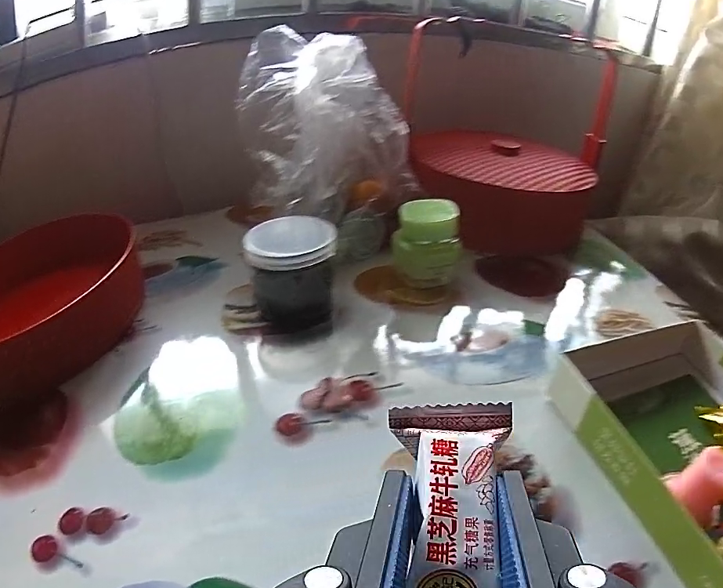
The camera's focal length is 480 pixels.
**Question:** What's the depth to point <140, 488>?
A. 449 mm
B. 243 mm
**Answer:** B.

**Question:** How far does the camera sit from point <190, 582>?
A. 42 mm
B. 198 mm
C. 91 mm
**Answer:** B.

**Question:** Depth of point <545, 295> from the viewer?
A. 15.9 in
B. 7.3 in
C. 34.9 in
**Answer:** A.

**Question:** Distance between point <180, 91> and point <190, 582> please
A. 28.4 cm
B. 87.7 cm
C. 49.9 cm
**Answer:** C.

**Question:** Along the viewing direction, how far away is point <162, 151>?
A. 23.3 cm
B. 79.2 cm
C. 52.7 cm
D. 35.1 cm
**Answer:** C.

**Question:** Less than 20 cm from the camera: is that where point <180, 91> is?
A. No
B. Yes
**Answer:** A.

